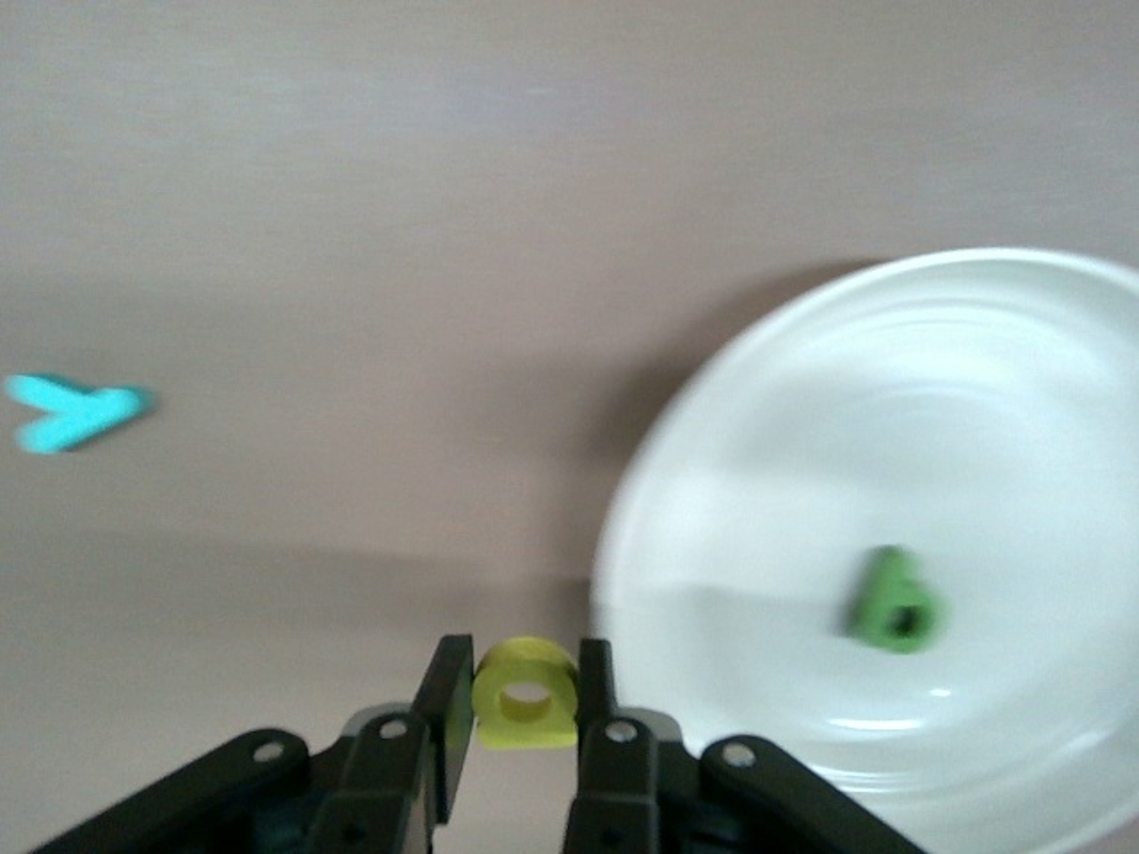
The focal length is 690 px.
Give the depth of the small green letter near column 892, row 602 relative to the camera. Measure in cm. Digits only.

20.9

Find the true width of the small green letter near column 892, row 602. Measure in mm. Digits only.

26

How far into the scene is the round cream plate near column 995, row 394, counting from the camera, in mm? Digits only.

202

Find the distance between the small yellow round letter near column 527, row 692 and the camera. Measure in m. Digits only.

0.165

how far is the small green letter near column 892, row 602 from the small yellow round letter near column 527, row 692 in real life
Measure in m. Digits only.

0.118

